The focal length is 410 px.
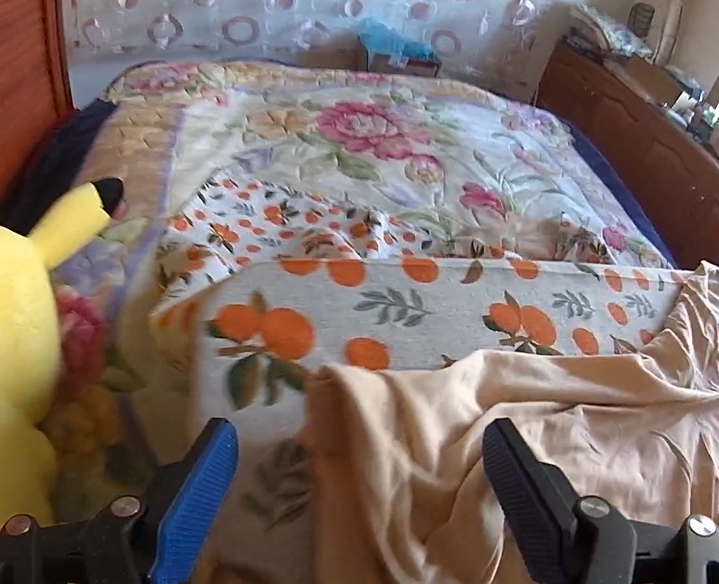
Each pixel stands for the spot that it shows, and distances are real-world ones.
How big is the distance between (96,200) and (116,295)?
0.109 metres

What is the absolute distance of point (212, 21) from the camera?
1310mm

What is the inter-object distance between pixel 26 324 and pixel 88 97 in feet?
5.527

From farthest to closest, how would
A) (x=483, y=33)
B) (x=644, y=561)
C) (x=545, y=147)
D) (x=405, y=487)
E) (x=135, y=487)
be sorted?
(x=483, y=33) → (x=545, y=147) → (x=135, y=487) → (x=405, y=487) → (x=644, y=561)

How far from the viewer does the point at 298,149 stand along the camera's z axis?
0.735m

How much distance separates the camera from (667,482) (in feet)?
0.498

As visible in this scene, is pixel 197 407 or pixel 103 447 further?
pixel 103 447

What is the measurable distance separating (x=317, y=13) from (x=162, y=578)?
1813 millimetres

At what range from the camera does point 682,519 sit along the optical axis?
13.9 cm

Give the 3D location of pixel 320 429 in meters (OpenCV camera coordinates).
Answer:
(-0.013, 0.046, 0.130)

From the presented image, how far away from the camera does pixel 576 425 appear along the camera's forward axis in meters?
0.148

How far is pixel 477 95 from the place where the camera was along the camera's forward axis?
3.637ft

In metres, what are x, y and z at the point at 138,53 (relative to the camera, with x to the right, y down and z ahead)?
(-0.909, -1.020, 1.303)

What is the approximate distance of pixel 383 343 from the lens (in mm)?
179

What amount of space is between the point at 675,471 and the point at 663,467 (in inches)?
0.49

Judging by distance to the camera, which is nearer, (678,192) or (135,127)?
(135,127)

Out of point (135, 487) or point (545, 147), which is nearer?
point (135, 487)

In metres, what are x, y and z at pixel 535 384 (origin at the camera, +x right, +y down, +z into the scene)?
(0.079, 0.040, 0.166)

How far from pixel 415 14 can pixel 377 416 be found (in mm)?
1858

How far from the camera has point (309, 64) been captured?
1573 mm

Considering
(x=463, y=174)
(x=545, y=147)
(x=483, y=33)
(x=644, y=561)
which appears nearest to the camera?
(x=644, y=561)

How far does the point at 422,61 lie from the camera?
1.489 meters

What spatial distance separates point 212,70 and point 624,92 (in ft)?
5.313
